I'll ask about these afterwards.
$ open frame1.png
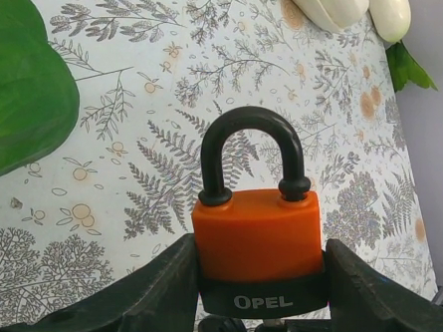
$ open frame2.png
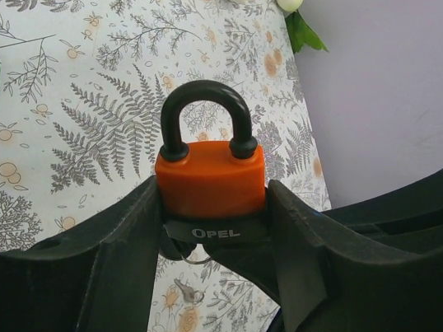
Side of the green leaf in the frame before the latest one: right.
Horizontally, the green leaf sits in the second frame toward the right.
